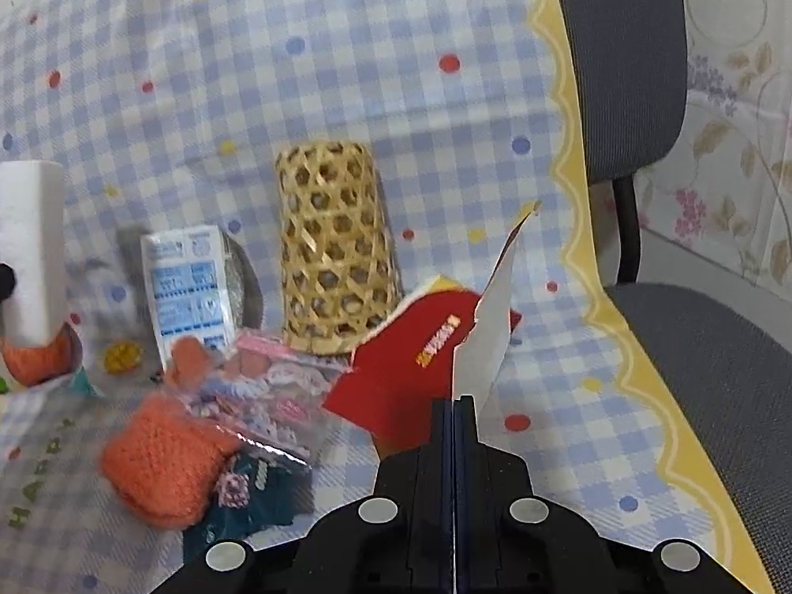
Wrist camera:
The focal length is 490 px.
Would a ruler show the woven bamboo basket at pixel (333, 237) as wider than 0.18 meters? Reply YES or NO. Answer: NO.
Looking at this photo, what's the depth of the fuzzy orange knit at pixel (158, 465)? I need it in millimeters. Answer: 203 millimeters.
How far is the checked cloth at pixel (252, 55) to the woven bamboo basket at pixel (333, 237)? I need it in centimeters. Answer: 16.8 centimeters.
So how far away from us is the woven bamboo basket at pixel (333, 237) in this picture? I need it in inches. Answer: 12.0 inches.
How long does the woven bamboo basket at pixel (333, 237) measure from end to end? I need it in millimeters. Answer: 141 millimeters.
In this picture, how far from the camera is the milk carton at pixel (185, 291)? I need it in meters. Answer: 0.337 meters.
